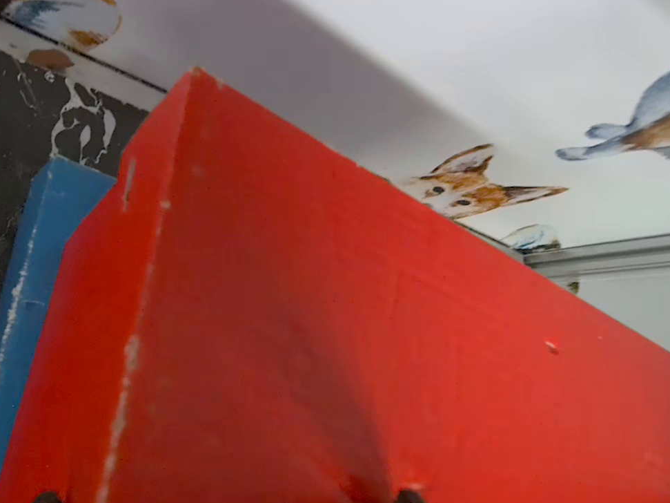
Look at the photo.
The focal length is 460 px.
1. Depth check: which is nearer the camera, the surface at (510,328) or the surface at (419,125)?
The surface at (510,328).
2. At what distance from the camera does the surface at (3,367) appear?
146 mm.
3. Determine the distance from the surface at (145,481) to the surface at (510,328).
107 mm.
